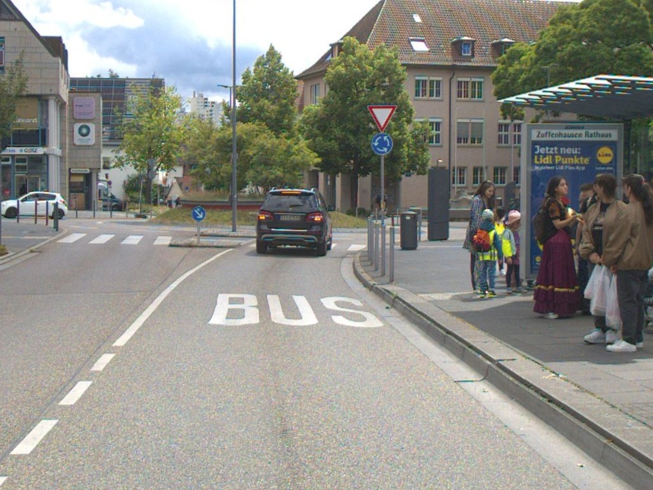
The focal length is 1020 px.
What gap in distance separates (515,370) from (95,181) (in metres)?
70.2

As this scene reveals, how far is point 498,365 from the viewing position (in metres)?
9.13

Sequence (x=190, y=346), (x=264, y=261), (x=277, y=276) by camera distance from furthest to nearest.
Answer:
(x=264, y=261) > (x=277, y=276) > (x=190, y=346)

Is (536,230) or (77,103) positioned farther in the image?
(77,103)

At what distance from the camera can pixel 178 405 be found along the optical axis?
304 inches

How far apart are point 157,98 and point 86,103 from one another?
5342 millimetres

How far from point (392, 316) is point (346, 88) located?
59700 mm

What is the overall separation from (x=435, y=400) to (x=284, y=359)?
91.1 inches

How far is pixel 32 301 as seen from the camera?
1534cm

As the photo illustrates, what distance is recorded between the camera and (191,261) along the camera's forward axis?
958 inches

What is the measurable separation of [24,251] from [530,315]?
1801cm

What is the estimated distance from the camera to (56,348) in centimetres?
1061

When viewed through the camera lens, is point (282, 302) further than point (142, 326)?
Yes

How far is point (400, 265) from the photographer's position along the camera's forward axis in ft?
73.3

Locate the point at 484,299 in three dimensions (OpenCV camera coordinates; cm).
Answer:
(218, 72, 1438)

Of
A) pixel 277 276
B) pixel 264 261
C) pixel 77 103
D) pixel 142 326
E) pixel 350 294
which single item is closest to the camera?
pixel 142 326

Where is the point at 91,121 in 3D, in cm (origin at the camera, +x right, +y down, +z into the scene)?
(-1772, -884, 7541)

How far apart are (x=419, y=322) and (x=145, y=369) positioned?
195 inches

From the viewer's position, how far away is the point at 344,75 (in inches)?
2825

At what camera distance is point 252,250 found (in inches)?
1132

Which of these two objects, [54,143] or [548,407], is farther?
[54,143]

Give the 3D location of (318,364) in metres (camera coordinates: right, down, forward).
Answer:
(-0.08, 1.08, 9.74)

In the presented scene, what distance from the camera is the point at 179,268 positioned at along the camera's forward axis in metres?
22.3
